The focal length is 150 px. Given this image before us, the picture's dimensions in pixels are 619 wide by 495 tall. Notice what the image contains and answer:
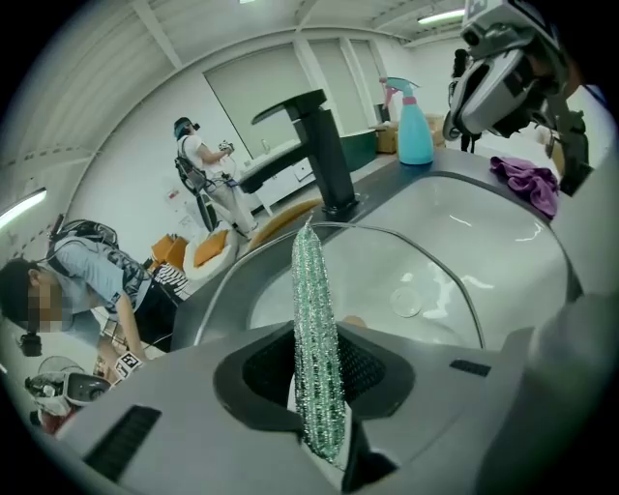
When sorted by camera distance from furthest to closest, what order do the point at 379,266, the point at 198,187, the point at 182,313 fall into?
the point at 198,187, the point at 182,313, the point at 379,266

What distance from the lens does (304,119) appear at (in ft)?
0.468

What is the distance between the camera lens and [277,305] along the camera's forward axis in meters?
0.189

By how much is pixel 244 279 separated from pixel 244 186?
142mm

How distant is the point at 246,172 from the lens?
5.665 feet

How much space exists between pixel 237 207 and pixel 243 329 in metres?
1.885

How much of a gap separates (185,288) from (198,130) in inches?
95.18

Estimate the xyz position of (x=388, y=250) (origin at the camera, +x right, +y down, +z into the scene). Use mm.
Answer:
(113, 4, 193)

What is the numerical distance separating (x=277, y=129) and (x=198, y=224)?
2.004 m

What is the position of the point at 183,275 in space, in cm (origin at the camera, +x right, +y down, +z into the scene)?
(-192.4, 40.9, 180.4)

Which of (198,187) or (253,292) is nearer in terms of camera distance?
(253,292)

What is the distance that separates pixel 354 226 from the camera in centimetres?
21.1

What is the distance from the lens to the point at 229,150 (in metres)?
1.323

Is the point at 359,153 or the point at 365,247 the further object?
the point at 359,153

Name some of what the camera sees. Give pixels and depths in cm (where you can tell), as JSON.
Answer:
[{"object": "tap", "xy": [324, 146], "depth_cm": 16.8}, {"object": "glittery green scrubber", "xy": [311, 281]}]

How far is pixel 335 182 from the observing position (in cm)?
20.2

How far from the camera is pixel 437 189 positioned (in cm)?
21.4

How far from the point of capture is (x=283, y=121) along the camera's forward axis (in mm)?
1975
